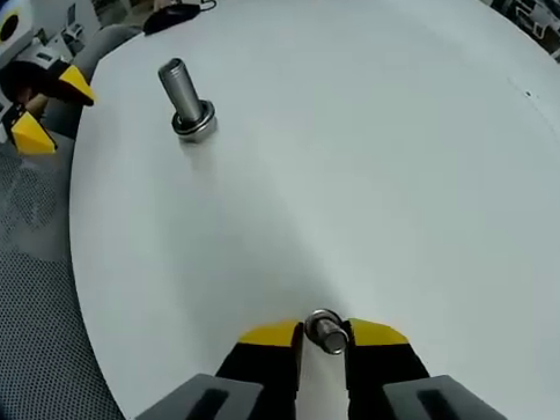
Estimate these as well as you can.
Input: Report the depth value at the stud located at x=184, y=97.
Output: 0.150 meters
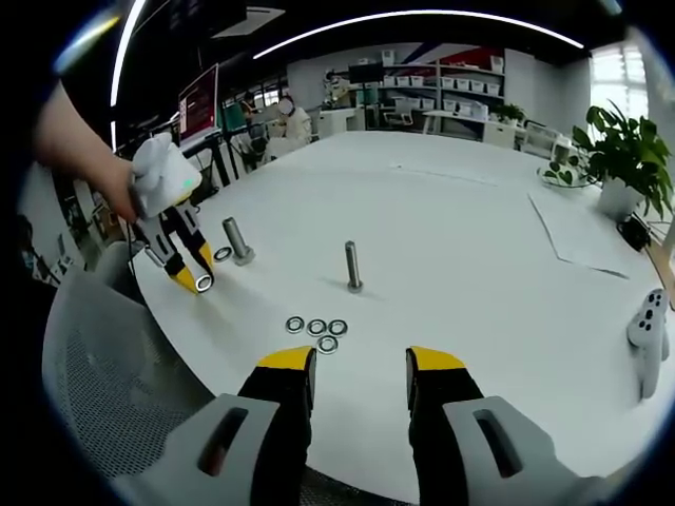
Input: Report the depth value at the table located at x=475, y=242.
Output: 0.281 meters
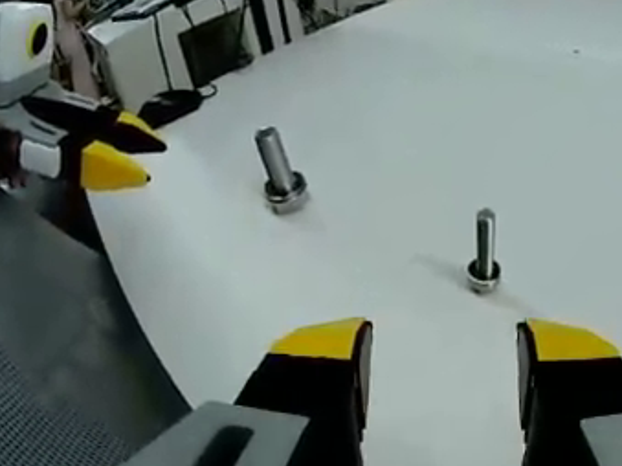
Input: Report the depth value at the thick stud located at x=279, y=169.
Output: 0.299 meters
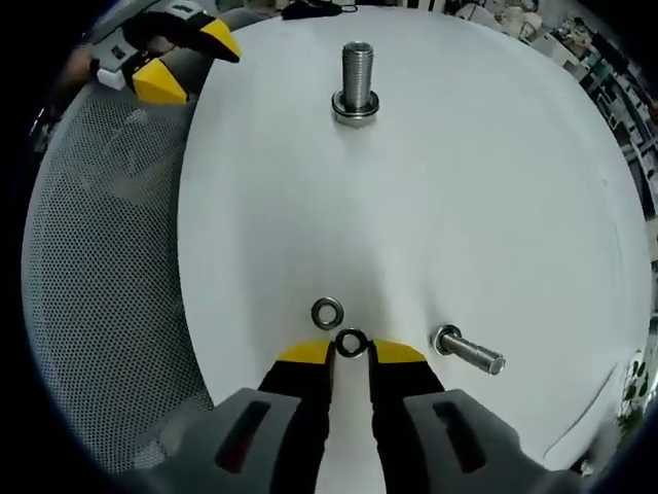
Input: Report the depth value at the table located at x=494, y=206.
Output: 0.138 meters
